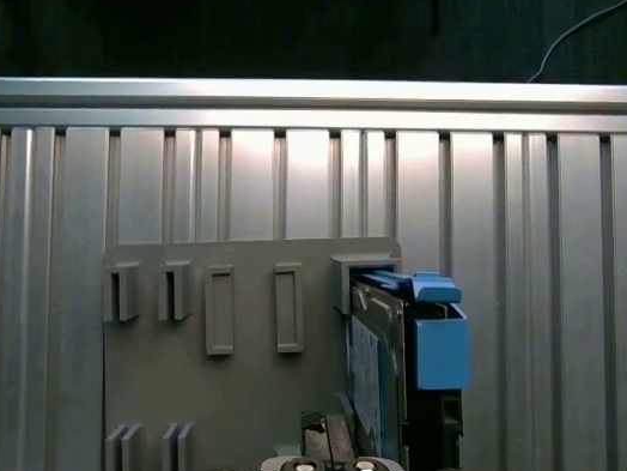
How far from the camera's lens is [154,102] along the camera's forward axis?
0.335m

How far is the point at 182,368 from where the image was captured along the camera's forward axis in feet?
1.058

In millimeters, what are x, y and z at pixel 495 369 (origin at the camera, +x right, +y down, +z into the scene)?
(129, 95, 342)

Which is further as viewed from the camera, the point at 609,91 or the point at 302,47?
the point at 302,47

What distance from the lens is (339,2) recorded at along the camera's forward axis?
1.183 m

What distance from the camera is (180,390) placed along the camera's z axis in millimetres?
322

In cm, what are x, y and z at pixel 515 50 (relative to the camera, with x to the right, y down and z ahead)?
(51.2, -46.9, 120.5)

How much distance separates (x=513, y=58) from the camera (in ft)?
3.952

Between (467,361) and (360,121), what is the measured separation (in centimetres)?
20.8

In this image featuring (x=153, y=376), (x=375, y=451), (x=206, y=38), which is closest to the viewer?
(x=375, y=451)

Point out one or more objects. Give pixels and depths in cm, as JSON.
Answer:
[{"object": "disk", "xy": [373, 367], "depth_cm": 23.8}]

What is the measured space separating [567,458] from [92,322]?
34.8cm

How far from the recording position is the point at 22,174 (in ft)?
1.068

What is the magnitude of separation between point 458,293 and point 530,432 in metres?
0.225

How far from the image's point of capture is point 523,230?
0.346 metres

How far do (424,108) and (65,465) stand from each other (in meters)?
0.359

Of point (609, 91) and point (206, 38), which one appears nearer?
point (609, 91)

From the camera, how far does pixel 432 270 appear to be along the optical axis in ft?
1.114
